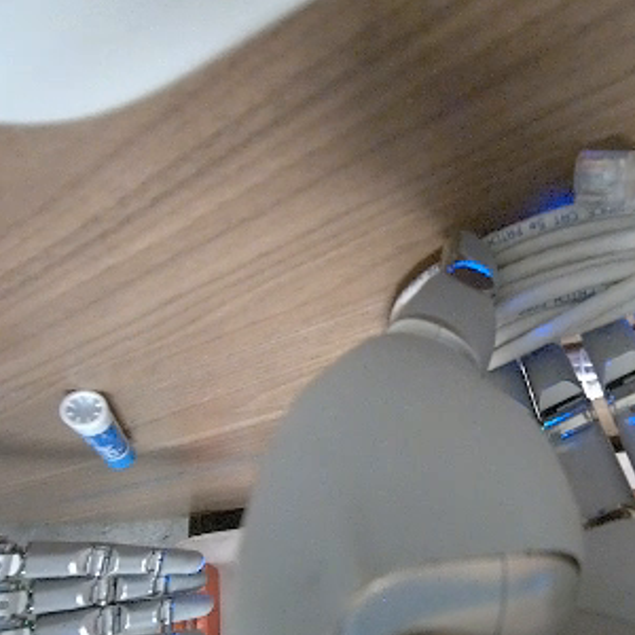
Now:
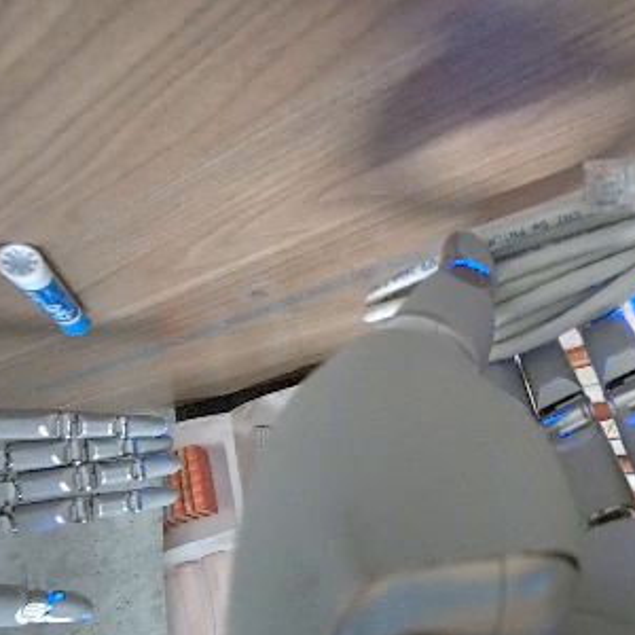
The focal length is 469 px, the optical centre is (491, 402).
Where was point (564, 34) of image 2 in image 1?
out of view
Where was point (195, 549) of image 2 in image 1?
out of view
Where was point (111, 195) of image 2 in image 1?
[196, 354]
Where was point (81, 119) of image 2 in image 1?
[191, 294]
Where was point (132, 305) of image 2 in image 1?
[181, 438]
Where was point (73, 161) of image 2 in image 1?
[169, 327]
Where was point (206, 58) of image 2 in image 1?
[337, 248]
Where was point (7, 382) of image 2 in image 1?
[30, 496]
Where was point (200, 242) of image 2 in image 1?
[269, 390]
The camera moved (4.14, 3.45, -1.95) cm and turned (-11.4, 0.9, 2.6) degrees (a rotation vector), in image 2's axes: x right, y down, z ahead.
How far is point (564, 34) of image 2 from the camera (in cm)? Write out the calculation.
Match in image 1: out of view, so can't triangulate
Depth by eye ≈ 17.1 cm
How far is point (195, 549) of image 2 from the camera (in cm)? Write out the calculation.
Match in image 1: out of view, so can't triangulate
Depth by eye ≈ 73.5 cm
